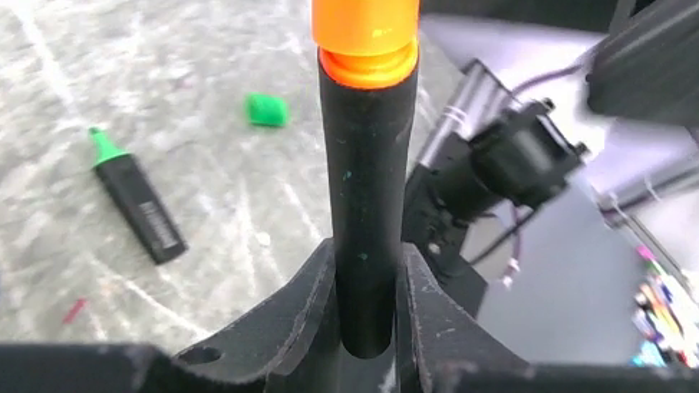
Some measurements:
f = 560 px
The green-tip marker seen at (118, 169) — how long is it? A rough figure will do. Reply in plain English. Along its longest axis, the green-tip marker seen at (118, 169) measures 10 cm.
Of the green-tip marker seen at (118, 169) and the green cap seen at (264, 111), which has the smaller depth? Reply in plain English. Between the green-tip marker seen at (118, 169) and the green cap seen at (264, 111), the lens is nearest to the green-tip marker.
